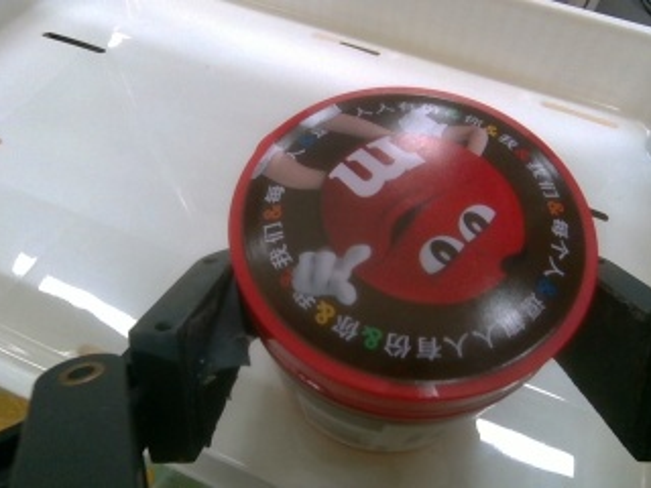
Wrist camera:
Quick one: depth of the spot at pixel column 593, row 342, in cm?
7.8 centimeters.
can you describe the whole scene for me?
a round container with a red-rimmed lid sits between two black gripper fingers. the lid shows a red m&m's character on a dark background, with chinese writing around the edge. underneath is a shiny white surface with a few dark slots and bright light reflections.
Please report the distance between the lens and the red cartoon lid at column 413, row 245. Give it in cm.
7.1 centimeters.
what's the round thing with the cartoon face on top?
it's a round m&m's candy container with a red lid.
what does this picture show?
a black gripper is positioned around a round m&m's container on a glossy white surface.
